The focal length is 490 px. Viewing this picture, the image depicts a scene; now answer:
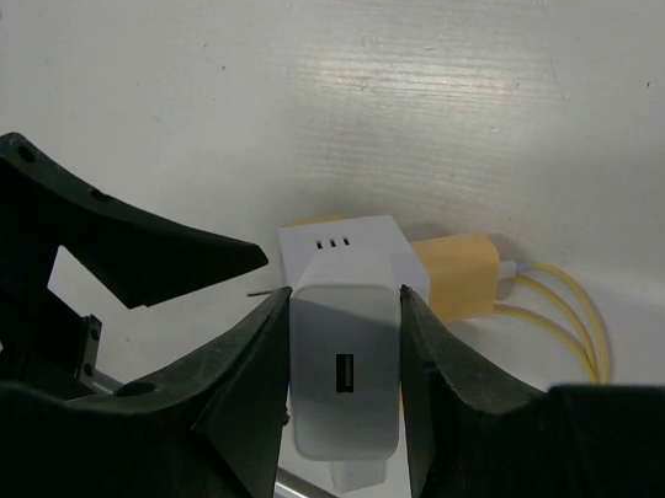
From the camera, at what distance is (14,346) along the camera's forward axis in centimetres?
19.1

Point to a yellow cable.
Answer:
[563,305]

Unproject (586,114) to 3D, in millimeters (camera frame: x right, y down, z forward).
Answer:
(123, -65, 224)

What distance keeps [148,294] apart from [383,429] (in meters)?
0.16

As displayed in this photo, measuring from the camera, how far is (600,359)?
0.24 metres

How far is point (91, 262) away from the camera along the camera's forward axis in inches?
9.06

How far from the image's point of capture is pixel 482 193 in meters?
0.26

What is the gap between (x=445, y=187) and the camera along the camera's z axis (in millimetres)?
266

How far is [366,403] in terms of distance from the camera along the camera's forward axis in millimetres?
137

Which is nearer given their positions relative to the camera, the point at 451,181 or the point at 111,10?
the point at 451,181

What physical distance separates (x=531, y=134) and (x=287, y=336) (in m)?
0.17

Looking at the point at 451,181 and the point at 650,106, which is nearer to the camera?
the point at 650,106

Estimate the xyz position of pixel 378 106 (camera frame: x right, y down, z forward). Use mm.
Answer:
(27, -83, 279)

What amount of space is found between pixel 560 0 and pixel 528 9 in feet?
0.05

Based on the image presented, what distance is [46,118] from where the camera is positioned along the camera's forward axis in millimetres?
447

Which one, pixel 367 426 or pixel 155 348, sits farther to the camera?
pixel 155 348

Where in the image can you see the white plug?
[344, 373]

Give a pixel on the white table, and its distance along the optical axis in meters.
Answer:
(452, 71), 0.254 meters

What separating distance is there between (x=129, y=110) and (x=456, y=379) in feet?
1.25

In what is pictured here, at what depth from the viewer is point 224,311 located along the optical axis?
0.37 m
